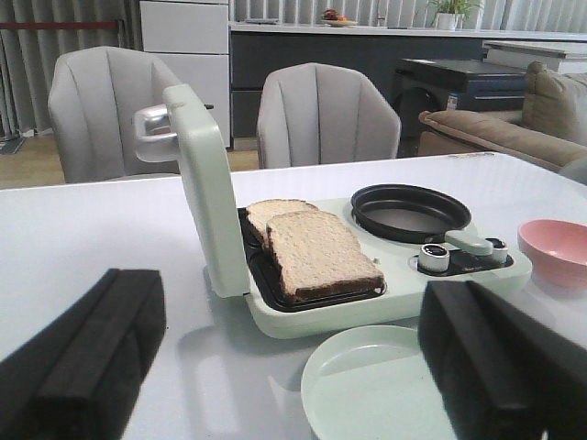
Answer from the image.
In this picture, how far from the camera is pixel <182, 100>, in centimetres?
45.6 cm
I'm trying to figure out if pixel <406, 68> or pixel <405, 415> is closer to the camera. Which?
pixel <405, 415>
Would you say pixel <406, 215> or pixel <84, 61> is farther from the camera?
pixel <84, 61>
